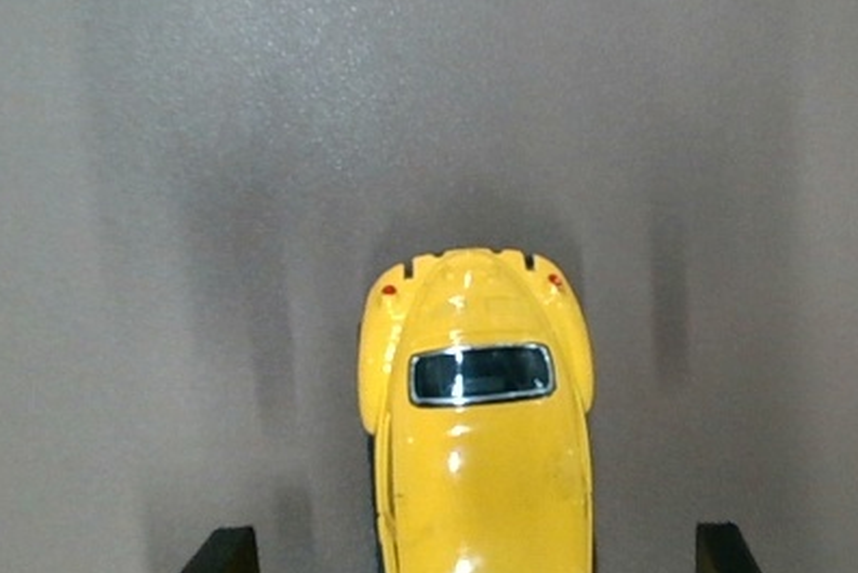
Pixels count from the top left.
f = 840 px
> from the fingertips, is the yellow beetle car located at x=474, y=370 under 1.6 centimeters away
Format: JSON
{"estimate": false}
